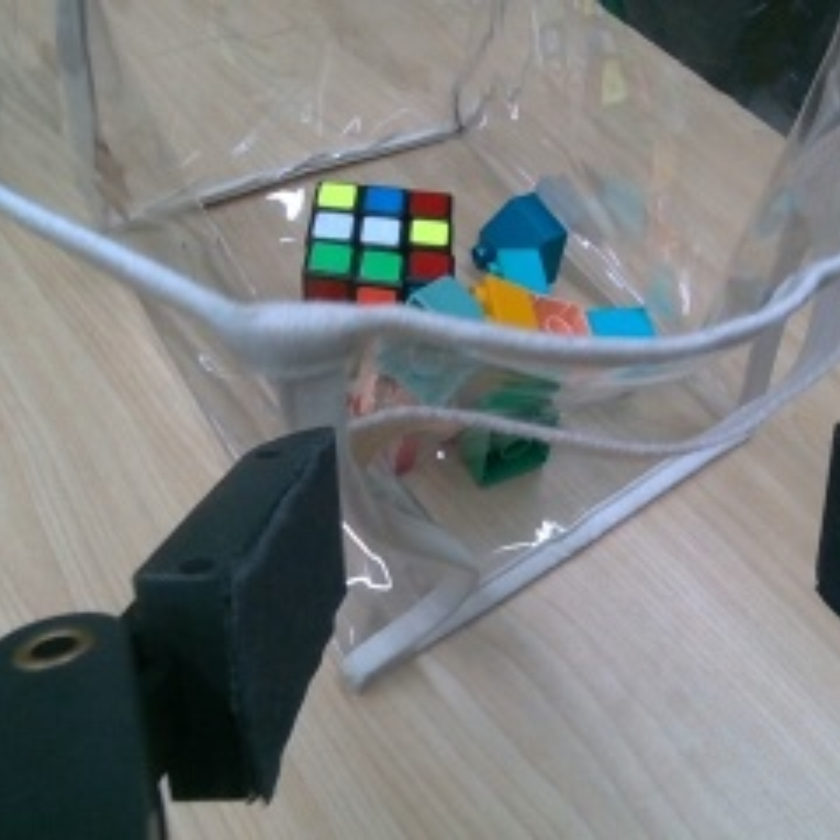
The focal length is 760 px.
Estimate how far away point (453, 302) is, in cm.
27.3
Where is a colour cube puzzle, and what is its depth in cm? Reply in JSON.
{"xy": [379, 225], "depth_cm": 29.6}
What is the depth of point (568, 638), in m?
0.27
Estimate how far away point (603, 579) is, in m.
0.29
